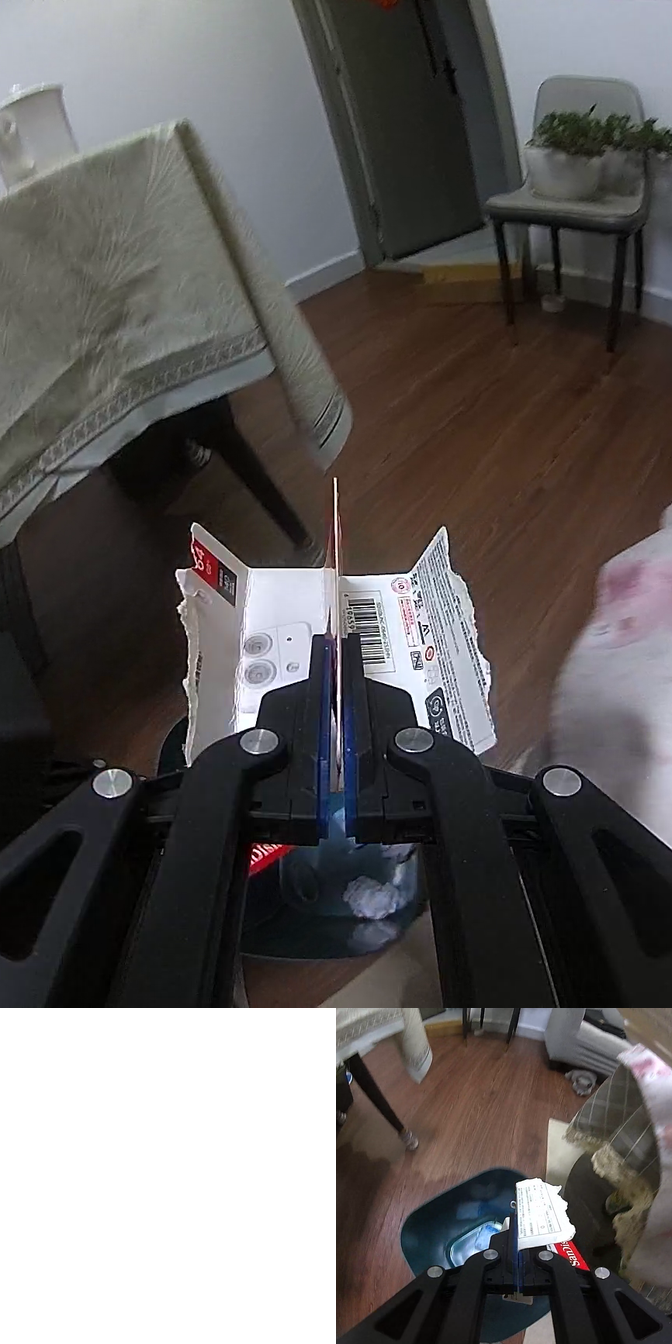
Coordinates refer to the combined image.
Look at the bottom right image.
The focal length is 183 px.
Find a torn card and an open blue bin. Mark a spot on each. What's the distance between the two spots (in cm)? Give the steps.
Torn card: pixel (543, 1213), depth ≈ 10.8 cm
Open blue bin: pixel (424, 1237), depth ≈ 29.0 cm
Gap in the image plane ≈ 21.1 cm
Depth gap = 29.0 - 10.8 = 18.2 cm
Total distance = √(gap in the image plane² + depth gap²) = √(21.1² + 18.2²) = 27.9 cm
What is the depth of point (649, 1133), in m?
0.162
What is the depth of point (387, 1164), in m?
0.540
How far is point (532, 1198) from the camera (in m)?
0.125
